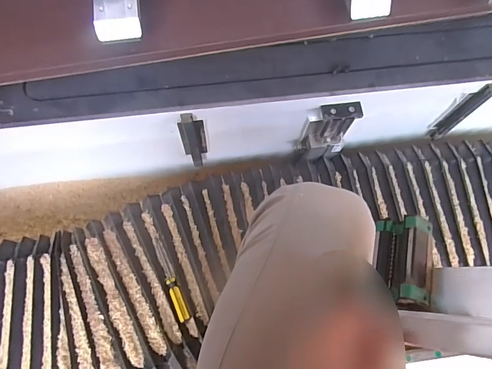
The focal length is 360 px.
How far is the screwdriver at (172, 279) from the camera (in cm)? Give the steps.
Edge pixels: (156, 235), (187, 321)
Actual span across the view ≈ 16.8 cm
Span in pixels = √((187 − 156)² + (321 − 235)²) = 91 px
Distance from the camera = focal length × actual span ÷ span in pixels = 360 × 16.8 ÷ 91 = 66.5 cm
